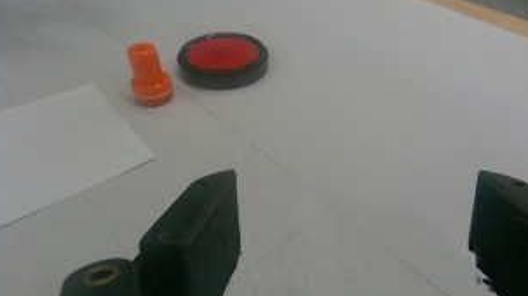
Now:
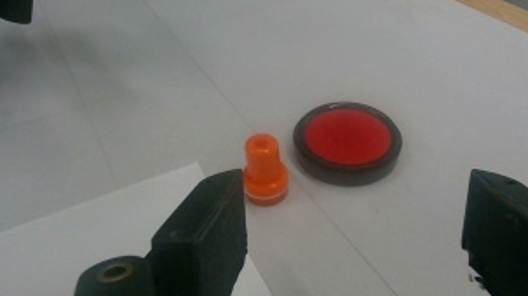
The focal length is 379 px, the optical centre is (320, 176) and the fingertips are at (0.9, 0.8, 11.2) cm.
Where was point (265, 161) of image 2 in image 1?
[146, 63]
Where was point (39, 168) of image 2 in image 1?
out of view
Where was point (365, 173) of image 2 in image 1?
[237, 77]
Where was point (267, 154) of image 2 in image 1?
[147, 55]
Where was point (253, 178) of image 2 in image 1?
[138, 81]
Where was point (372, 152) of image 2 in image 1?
[243, 62]
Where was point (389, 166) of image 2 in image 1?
[259, 72]
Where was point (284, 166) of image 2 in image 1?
[167, 75]
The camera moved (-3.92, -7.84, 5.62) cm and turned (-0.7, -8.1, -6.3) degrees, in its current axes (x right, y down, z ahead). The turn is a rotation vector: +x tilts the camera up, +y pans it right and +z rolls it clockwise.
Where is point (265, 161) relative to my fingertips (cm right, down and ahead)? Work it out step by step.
In image 1: (146, 63)
Lens distortion: small
Without the rotation = (146, 63) rotated by (0.7, 8.1, 6.3) degrees = (219, 49)
Disparity in y = 49 - 161 = -112 px
Pixels from centre = 49 - 176 = -127 px
Depth = (focal length × move down - pixels from centre × move ahead) / disparity = (379 × (-7.84) - (-127) × 5.62) / (-112) = (-2971.36 - (-713.74)) / (-112) = -2257.62 / (-112) = 20.2 cm
Right of the camera = (x - centre x) × depth / focal length = (265 - 320) × 20.2 / 379 = -2.9 cm
Down from the camera = (y - centre y) × depth / focal length = (161 - 176) × 20.2 / 379 = -0.8 cm
Offset = (right, down, depth) - fingertips = (-2.9, -0.8, 20.2) - (0.9, 0.8, 11.2) = (-3.8, -1.6, 9.0) cm
Between the fingers? no
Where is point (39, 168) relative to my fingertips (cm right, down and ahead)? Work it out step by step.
In image 1: out of view, so can't triangulate
Depth by eye ≈ 23.3 cm
Right of the camera ≈ -17.5 cm
Down from the camera ≈ -0.5 cm
Offset = (right, down, depth) - fingertips = (-17.5, -0.5, 23.3) - (0.9, 0.8, 11.2) = (-18.4, -1.3, 12.1) cm
Between the fingers? no
